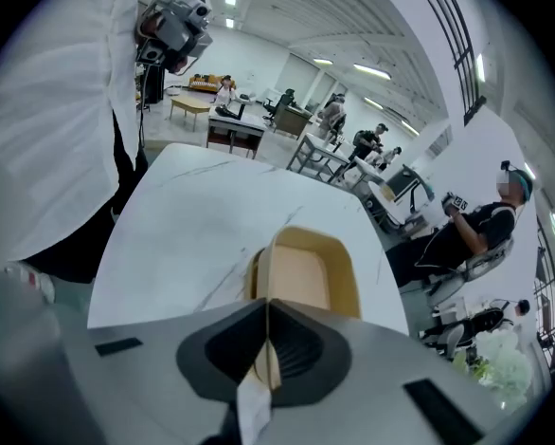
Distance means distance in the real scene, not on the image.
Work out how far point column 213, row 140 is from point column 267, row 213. 163.8 centimetres
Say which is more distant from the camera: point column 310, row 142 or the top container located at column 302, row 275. point column 310, row 142
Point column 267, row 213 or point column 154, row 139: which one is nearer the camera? point column 267, row 213
